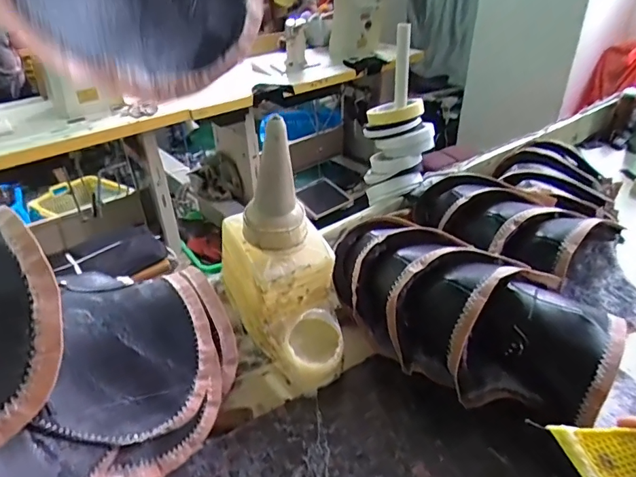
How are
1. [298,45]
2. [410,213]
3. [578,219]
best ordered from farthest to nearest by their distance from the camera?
1. [298,45]
2. [410,213]
3. [578,219]

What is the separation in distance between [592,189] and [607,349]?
1.278 feet

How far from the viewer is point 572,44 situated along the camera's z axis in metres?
1.744

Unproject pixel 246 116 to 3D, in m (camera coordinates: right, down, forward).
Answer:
(-0.257, -0.442, 1.612)

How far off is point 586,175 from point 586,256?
7.14 inches

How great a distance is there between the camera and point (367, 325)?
1.865 ft

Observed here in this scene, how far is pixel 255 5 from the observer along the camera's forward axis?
0.298 meters

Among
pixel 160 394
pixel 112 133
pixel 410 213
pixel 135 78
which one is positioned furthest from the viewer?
pixel 112 133

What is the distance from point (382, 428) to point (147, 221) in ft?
5.363

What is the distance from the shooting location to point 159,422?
42.3 cm

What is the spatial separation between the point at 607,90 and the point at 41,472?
6.688 feet

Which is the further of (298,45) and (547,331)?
(298,45)

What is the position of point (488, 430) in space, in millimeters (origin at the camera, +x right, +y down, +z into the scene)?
(178, 200, 464)

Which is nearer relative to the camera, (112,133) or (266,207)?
(266,207)

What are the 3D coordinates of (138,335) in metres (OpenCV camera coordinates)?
(-0.176, 0.095, 0.437)

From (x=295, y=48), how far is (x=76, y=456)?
63.93 inches

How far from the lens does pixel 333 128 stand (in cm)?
222.6

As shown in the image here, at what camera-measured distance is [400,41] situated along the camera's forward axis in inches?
27.04

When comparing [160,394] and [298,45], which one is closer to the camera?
[160,394]

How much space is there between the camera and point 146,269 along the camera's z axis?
1.224 m

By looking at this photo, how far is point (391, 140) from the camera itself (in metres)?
0.747

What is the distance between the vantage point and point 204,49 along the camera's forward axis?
0.283 meters

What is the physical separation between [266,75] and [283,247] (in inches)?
56.82
